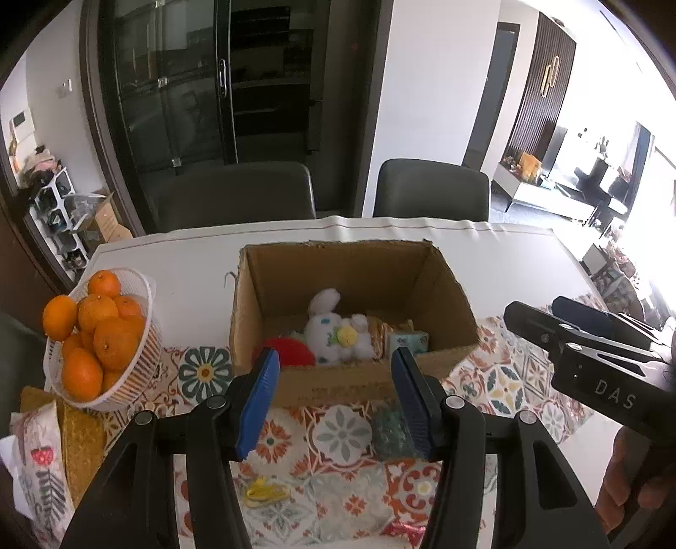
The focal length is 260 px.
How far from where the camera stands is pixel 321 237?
0.530 m

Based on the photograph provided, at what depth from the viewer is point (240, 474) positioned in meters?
0.247

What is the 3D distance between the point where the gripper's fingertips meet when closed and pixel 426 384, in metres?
0.053

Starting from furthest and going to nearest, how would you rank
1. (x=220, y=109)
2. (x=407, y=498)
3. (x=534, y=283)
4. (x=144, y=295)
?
(x=220, y=109) → (x=534, y=283) → (x=144, y=295) → (x=407, y=498)

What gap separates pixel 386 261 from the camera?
1.060 feet

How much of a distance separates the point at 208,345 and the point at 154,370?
101 mm

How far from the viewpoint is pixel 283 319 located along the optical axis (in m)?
0.384

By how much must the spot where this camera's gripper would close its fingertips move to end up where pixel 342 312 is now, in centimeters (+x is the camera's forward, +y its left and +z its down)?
(26.5, -1.2, 0.3)

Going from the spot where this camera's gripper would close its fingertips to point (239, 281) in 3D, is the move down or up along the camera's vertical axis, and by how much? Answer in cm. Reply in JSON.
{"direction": "up", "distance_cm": 4.1}

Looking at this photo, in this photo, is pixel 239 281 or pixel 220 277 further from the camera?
pixel 220 277

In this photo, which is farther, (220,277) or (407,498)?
(220,277)

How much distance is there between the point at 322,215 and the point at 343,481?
168.6 cm

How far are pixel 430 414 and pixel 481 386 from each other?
35.2cm

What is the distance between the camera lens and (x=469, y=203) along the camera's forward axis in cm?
65.0

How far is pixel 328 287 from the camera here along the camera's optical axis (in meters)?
0.348

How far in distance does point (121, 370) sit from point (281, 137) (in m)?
3.014

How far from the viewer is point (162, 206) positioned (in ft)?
1.599

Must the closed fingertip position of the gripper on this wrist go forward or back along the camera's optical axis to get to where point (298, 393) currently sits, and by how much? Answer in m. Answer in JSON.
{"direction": "forward", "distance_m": 0.122}

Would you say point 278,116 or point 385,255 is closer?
point 385,255

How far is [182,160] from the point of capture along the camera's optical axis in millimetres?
1176

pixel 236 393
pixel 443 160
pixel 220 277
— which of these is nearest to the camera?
pixel 236 393

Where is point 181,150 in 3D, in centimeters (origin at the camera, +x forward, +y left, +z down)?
(112.4, 86.2, -77.0)

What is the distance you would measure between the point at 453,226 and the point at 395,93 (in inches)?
34.96

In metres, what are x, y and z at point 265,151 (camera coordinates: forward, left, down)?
(2.333, 0.705, -1.388)

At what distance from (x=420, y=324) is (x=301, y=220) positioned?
1.135ft

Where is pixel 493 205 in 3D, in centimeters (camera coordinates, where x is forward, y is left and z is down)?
(222.1, -162.9, -84.6)

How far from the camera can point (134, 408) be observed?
27.2 cm
